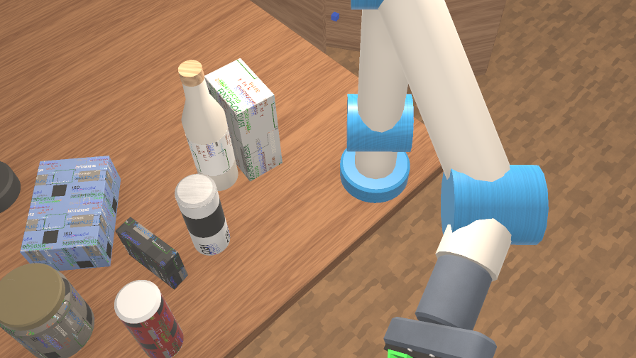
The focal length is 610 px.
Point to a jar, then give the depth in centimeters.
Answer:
[44,312], 70.3 centimeters

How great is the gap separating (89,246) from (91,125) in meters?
0.279

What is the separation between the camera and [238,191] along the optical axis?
93.3cm

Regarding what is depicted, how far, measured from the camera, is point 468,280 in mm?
555

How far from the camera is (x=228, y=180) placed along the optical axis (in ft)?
3.032

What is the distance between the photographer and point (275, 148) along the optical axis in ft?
3.026

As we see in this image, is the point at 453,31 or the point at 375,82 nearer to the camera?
the point at 453,31

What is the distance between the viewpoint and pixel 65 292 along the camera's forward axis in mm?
734

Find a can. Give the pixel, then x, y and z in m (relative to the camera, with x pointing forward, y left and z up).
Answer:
[149,319], at (0.683, 0.189, -0.157)

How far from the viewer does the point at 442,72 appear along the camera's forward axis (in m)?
0.572

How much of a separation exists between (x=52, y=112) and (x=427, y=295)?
75.8cm

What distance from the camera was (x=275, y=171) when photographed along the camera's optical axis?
0.953m

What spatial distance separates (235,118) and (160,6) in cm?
47.9

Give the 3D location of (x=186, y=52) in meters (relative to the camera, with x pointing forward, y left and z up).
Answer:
(1.111, 0.240, 0.231)

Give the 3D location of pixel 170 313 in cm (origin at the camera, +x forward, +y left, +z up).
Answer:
(73.2, 17.8, -16.1)

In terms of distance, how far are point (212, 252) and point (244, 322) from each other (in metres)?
0.111

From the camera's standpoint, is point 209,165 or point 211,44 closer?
point 209,165

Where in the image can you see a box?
[248,117]

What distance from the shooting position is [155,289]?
698 mm

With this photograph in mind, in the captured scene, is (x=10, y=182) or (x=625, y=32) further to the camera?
(x=625, y=32)
